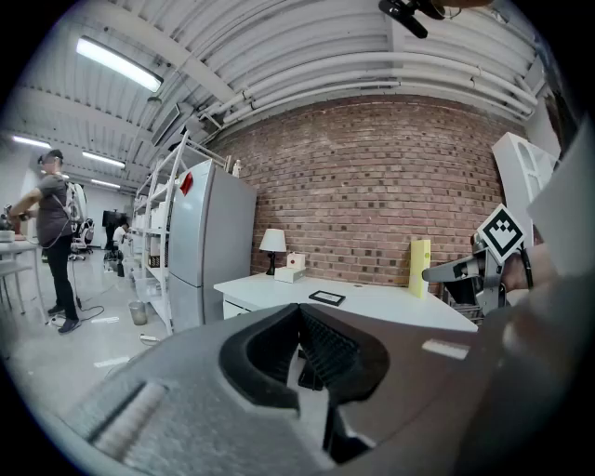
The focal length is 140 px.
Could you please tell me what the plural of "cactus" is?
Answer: The plural of "cactus" is "cacti", though "cactuses" is also accepted.
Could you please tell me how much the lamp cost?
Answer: Sorry, the photo can't tell me that.
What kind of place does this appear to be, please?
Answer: An indoor workshop or lab.
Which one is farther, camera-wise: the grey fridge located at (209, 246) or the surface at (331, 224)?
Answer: The surface at (331, 224).
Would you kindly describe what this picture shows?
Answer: It is a fisheye view over a dark gripper, showing a white desk with a lamp and a few small items, a grey fridge, shelves, a brick wall and people off to the left.
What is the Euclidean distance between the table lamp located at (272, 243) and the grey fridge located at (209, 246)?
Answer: Approx. 441 mm.
